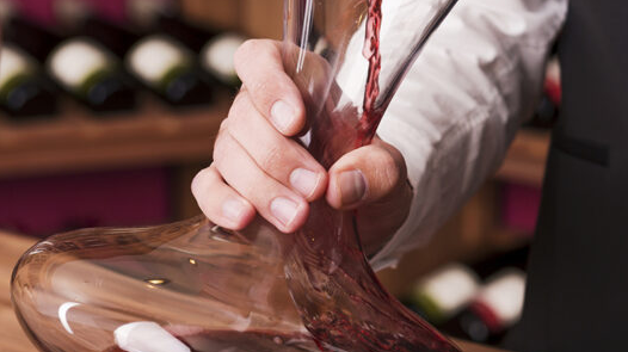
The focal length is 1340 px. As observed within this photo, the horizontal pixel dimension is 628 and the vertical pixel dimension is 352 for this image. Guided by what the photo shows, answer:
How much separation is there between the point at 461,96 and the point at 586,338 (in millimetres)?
246

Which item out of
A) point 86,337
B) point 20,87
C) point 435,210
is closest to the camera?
point 86,337

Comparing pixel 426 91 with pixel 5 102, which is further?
pixel 5 102

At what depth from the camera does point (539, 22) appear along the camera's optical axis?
3.49 feet

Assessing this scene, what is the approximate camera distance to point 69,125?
6.95ft

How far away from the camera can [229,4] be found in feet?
8.26

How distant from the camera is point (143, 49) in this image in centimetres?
218

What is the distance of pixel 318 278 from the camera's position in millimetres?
594

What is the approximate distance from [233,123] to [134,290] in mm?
104

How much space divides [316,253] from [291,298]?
3 cm

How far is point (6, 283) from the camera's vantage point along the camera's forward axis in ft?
3.15

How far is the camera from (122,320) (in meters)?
0.58

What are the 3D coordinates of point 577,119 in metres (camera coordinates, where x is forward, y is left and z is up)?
(1.07, -0.21, 0.04)

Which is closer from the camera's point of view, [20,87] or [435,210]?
[435,210]

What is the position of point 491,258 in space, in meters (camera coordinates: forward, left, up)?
(2.32, -0.31, -0.14)

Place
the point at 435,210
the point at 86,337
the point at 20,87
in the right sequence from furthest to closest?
1. the point at 20,87
2. the point at 435,210
3. the point at 86,337

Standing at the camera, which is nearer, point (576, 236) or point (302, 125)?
point (302, 125)

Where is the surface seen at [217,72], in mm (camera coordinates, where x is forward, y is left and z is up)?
(2219, 159, 172)

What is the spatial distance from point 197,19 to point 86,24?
0.27 meters

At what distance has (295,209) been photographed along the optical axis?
0.59m

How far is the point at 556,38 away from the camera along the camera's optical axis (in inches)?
43.7

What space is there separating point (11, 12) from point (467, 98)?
1391 mm

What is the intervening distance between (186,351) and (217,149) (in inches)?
5.0
